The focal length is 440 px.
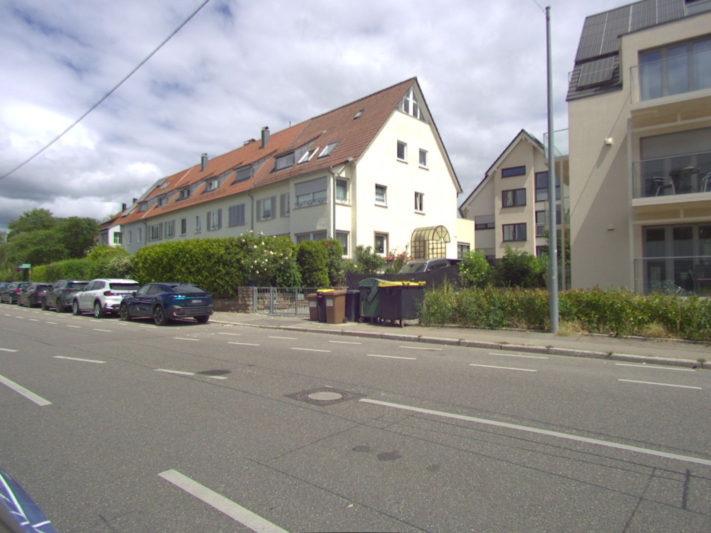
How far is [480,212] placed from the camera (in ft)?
124

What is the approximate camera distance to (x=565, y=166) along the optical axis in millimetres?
18433

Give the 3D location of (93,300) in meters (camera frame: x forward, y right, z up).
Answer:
(18.65, -10.99, -1.41)

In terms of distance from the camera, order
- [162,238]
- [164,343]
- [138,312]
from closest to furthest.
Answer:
[164,343] < [138,312] < [162,238]

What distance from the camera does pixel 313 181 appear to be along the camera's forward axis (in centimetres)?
2500

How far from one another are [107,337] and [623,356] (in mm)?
12888

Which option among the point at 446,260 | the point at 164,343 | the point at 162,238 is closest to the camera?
the point at 164,343

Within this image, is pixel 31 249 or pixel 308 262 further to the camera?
pixel 31 249

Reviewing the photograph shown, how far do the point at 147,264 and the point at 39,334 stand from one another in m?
11.6

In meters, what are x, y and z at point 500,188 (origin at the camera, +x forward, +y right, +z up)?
(36.27, 11.90, 6.17)

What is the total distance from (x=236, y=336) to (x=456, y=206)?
2280 cm

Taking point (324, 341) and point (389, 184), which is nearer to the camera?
point (324, 341)

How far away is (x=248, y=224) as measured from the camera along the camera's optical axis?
3232 centimetres

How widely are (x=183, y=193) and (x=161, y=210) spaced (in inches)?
146

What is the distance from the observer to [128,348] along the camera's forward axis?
33.5 ft

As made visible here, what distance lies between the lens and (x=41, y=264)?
45883 millimetres

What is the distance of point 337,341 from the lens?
11.7 meters

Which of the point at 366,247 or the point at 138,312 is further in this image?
the point at 366,247

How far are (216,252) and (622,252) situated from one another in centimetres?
1591

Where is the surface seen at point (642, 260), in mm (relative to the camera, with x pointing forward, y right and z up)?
(12628, 8188, 180)

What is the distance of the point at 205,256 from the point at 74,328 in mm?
6474

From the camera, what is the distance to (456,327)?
41.9ft

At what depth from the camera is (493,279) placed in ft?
70.7
